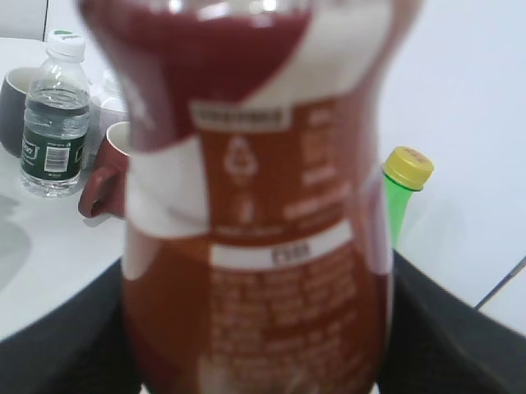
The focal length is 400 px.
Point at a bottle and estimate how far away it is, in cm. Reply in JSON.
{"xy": [57, 103], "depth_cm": 46.6}
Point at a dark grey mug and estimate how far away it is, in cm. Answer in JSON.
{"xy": [17, 81], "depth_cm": 52.9}
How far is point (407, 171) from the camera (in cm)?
42.3
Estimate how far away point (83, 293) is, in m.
0.086
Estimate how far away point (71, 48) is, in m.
0.458
